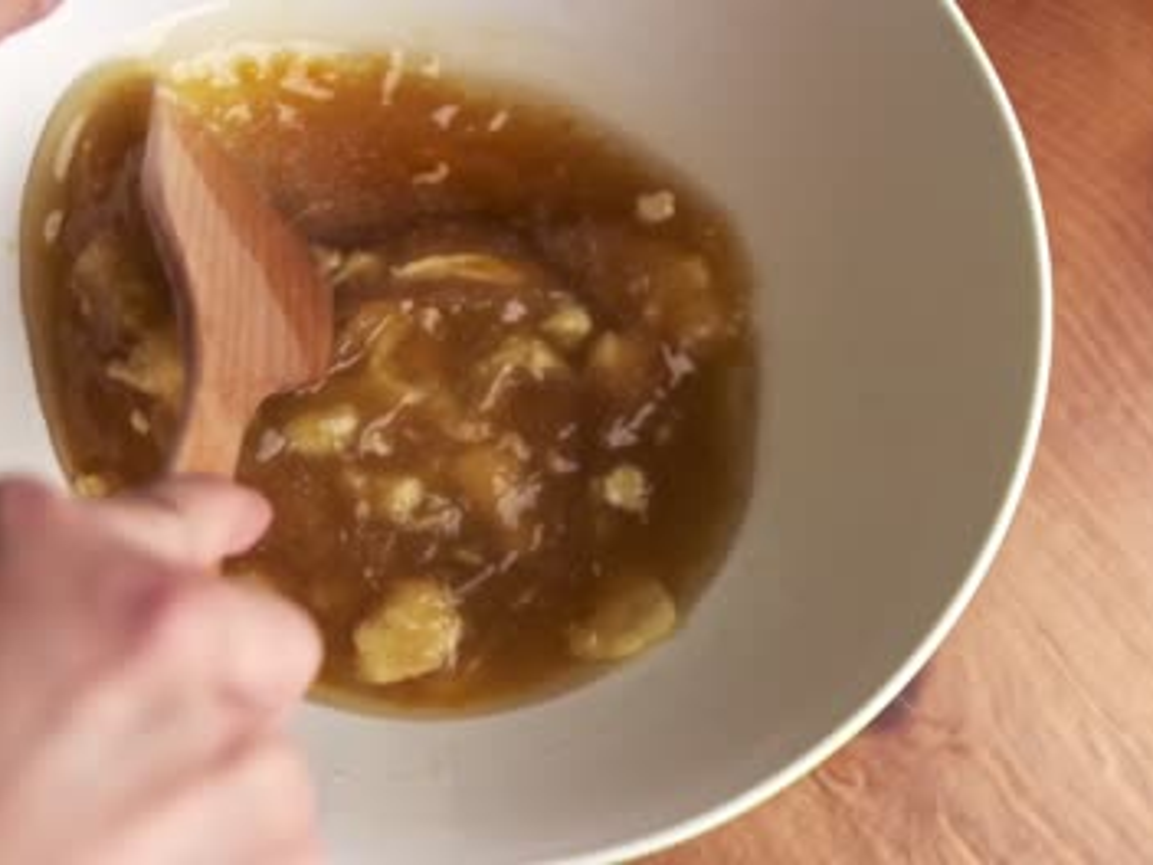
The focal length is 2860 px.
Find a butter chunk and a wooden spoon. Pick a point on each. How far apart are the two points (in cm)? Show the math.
Butter chunk: at (407, 634), depth ~ 60.2 cm
Wooden spoon: at (227, 286), depth ~ 59.0 cm
Offset across the image ~ 8.1 cm
Depth offset = 60.2 - 59.0 = 1.2 cm
Distance = sqrt(offset across the image**2 + depth offset**2) = sqrt(8.1**2 + 1.2**2) = 8.2 cm
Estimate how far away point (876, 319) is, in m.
0.612
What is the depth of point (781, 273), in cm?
63.4
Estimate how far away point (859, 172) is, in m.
0.619
